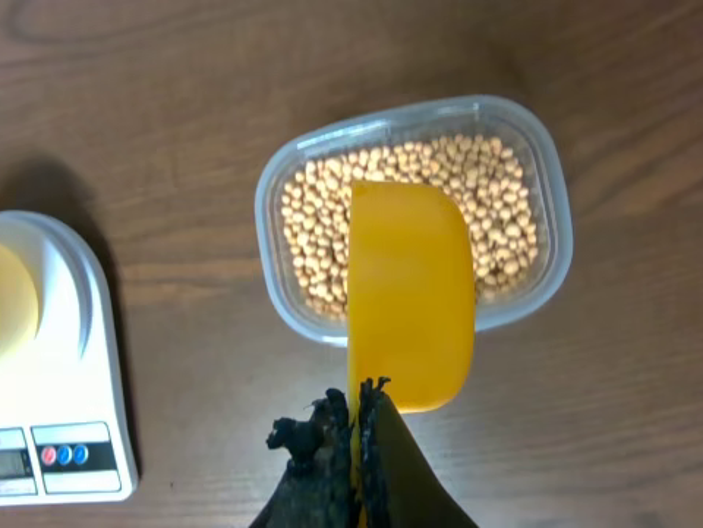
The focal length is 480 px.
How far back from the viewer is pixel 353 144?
0.868ft

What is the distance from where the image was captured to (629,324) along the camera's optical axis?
0.294 meters

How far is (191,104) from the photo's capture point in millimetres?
346

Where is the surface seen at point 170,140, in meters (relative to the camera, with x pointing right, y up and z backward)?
(-0.135, 0.092, -0.349)

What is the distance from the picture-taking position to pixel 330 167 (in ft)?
0.887

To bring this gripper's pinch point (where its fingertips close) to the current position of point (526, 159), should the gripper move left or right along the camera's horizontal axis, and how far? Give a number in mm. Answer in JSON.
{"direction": "right", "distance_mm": 94}

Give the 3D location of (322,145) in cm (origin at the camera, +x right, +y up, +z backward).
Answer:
(-1.6, 6.5, -26.3)

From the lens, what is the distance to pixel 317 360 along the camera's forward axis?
1.083ft

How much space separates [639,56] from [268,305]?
0.936 ft

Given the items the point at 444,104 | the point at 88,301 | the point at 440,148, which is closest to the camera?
the point at 444,104

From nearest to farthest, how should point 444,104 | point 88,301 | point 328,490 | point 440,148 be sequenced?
point 328,490 → point 444,104 → point 440,148 → point 88,301

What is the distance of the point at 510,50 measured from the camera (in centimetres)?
30.5

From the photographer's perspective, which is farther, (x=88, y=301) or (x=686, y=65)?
(x=88, y=301)

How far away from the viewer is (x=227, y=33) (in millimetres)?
340

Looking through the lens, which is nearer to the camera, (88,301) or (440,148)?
(440,148)

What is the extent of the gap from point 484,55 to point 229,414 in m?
0.302

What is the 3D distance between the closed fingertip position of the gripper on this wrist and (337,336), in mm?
159

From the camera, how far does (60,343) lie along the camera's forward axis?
0.326 m

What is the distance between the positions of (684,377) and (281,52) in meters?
0.335

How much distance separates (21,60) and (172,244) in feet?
0.664

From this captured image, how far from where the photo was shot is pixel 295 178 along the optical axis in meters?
0.270

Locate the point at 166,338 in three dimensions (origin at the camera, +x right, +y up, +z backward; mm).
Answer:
(-138, -55, -351)

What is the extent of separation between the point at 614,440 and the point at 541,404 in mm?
48

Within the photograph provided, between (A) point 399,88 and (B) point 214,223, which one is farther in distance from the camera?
(B) point 214,223

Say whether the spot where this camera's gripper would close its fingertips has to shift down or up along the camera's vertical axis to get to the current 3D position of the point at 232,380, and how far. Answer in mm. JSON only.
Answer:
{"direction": "down", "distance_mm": 50}

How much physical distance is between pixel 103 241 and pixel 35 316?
0.072 meters

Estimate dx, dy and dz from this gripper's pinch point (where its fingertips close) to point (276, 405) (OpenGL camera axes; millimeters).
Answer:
(-51, -66, -241)
